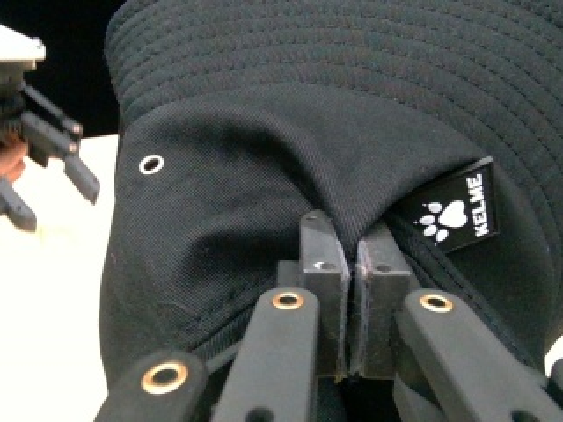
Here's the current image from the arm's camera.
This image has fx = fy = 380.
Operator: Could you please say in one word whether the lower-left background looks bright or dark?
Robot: Bright
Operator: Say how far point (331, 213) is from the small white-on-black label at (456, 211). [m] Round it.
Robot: 0.03
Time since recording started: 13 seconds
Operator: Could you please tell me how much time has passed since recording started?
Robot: 13 seconds
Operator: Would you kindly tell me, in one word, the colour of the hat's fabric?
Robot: Black
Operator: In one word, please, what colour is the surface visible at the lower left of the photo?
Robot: White
